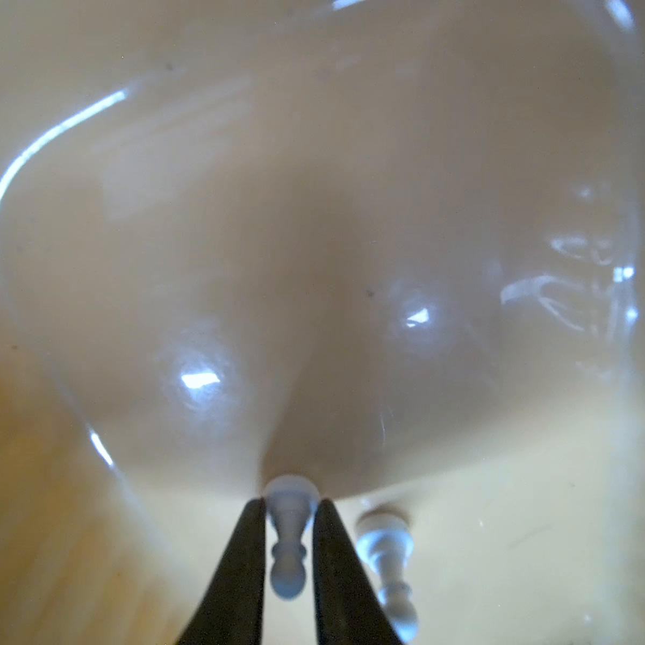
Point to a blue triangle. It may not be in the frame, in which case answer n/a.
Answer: n/a
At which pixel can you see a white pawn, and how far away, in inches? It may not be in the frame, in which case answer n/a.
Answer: column 288, row 536, 3.4 inches
